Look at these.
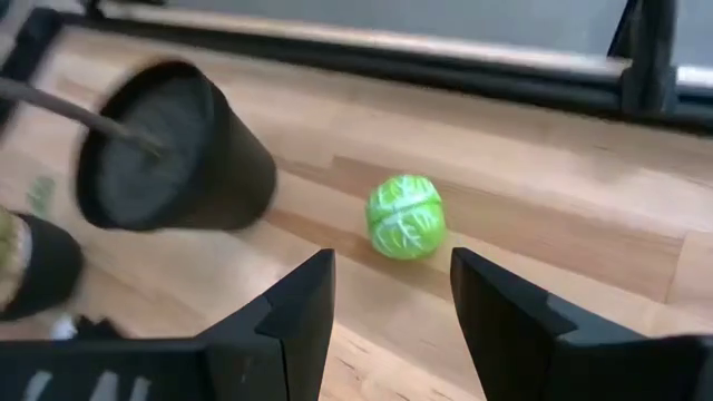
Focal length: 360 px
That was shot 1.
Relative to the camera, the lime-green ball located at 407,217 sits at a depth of 21.3 centimeters.
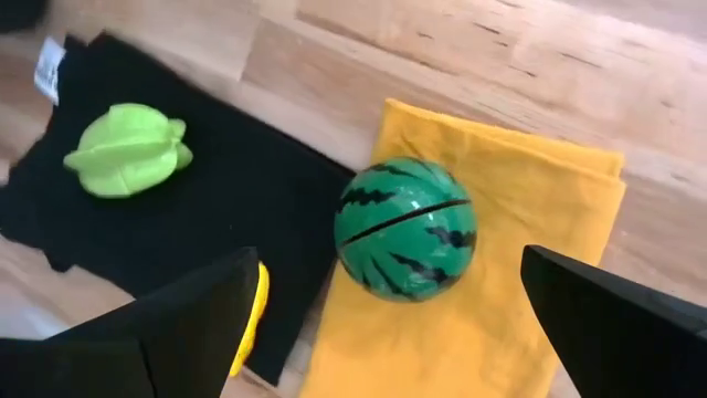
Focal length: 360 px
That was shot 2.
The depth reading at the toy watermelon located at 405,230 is 13.1 centimeters.
